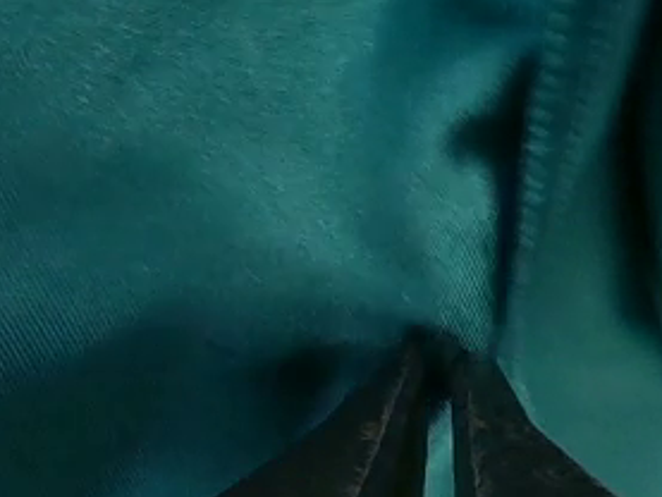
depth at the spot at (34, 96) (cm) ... 11.5
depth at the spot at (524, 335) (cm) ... 16.0
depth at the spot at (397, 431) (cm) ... 11.6
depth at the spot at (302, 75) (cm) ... 12.9
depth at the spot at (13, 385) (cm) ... 12.5
